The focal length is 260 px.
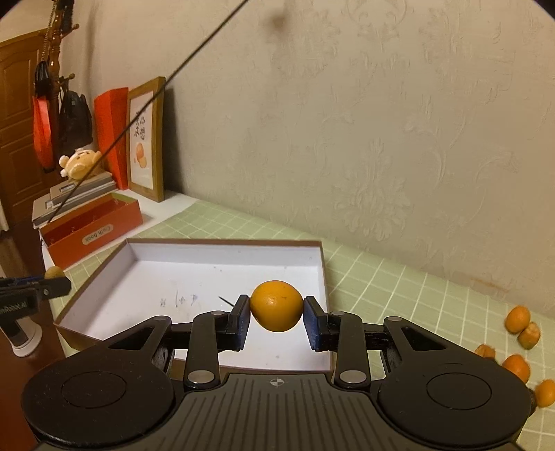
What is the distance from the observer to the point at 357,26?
27.2cm

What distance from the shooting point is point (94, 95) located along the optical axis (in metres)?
0.968

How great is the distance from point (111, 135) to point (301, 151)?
69.5 centimetres

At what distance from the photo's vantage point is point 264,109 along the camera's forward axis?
440 millimetres

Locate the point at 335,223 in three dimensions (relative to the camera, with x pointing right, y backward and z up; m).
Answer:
(0.108, -0.453, 0.028)

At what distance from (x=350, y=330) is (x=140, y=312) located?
312mm

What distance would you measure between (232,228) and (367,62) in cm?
37.7

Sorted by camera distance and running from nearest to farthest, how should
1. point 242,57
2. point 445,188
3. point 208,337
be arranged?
point 208,337
point 445,188
point 242,57

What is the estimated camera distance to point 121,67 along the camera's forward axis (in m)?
0.704

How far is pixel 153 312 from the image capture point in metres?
0.307

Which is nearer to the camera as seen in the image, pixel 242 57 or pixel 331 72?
pixel 331 72

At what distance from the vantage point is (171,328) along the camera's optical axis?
88 millimetres

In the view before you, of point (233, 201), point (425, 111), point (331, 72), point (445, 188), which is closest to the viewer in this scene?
point (425, 111)

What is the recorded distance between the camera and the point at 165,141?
0.681 metres

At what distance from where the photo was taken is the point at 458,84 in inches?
9.05

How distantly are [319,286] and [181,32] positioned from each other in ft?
2.178

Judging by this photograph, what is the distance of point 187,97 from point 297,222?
41.4 centimetres

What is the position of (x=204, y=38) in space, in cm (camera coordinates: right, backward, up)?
(-16.0, -43.9, 45.0)

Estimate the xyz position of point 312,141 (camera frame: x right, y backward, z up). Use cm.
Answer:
(6.2, -41.3, 16.4)

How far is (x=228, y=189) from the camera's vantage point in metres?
0.594

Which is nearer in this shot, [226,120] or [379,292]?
[379,292]

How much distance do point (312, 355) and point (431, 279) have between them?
22.1 cm
